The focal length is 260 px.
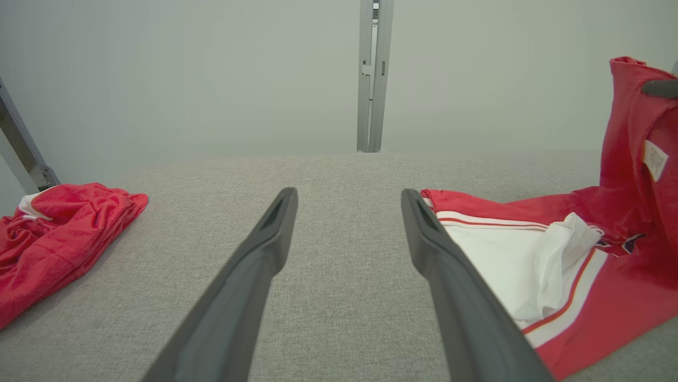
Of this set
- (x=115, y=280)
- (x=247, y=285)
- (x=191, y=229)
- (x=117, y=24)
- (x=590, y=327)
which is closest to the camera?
(x=247, y=285)

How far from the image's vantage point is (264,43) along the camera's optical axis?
2.172 feet

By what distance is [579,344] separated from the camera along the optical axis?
0.187 m

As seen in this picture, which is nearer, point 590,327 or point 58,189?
point 590,327

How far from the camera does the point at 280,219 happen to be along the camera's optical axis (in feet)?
0.287

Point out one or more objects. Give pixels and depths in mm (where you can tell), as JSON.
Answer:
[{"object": "grey post", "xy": [379, 79], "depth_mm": 727}, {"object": "white label", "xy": [654, 159]}, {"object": "jersey", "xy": [609, 297], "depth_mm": 215}]

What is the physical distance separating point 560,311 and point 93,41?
1.027 m

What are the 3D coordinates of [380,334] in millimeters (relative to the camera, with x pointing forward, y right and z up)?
(203, 33, -120)

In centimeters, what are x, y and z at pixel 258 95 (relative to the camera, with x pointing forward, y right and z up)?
(72.6, -22.7, 24.7)

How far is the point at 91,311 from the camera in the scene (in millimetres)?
217

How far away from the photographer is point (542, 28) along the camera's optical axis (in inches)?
26.86

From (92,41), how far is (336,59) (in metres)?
0.629

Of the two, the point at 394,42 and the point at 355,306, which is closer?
the point at 355,306

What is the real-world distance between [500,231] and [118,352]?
35.5 cm

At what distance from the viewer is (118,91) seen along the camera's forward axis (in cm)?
69.3

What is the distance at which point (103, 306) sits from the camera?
22.1 centimetres

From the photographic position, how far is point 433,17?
2.155 feet

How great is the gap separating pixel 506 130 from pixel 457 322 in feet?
3.100
